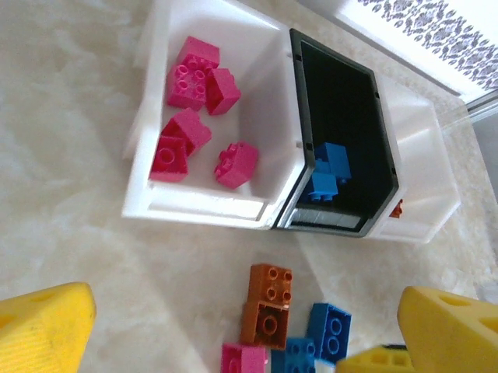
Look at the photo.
Within the camera frame, is the orange lego @ 265,322 situated up or down from the magenta-pink brick @ 234,171?
(A) up
(B) down
Answer: B
I need the blue brick @ 329,322 at the magenta-pink brick @ 234,171. Do I move it left or right in the picture?
(A) left
(B) right
Answer: A
With respect to the blue brick @ 329,322, does the magenta-pink brick @ 234,171 appear down or up in the frame?
(A) up
(B) down
Answer: A
If the magenta-pink brick @ 234,171 marks the destination, how far should the orange-brown brick @ 270,281 travel left/right, up/down and forward/back as the camera sees it?
(A) right 1 inch, up 4 inches, forward 0 inches
(B) left 1 inch, up 4 inches, forward 0 inches
(C) left 1 inch, down 4 inches, forward 0 inches
(D) right 1 inch, down 4 inches, forward 0 inches
Answer: B
For grasp planning: is the width of the orange-brown brick @ 270,281 more than 0.7 inches?
(A) Yes
(B) No
Answer: A
